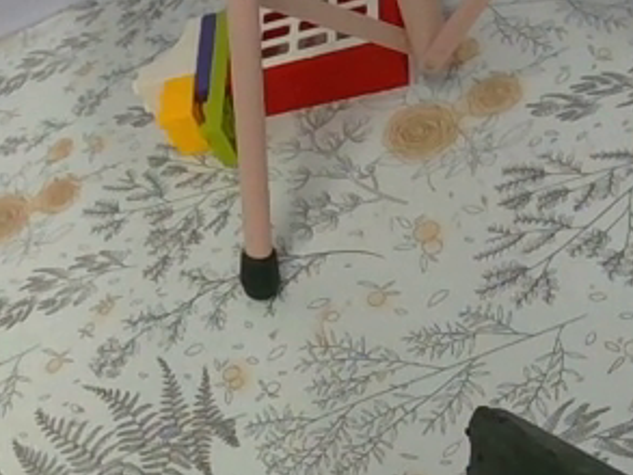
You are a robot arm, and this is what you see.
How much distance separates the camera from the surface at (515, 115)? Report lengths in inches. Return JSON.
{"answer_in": 19.3}

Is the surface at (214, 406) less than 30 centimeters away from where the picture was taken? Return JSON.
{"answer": false}

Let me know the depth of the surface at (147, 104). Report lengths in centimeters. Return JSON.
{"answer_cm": 55.6}

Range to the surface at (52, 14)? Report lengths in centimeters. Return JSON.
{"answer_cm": 68.2}

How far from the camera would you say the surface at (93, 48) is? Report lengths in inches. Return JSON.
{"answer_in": 25.2}

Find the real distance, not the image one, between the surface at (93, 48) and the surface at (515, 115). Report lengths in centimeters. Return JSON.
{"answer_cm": 30.1}

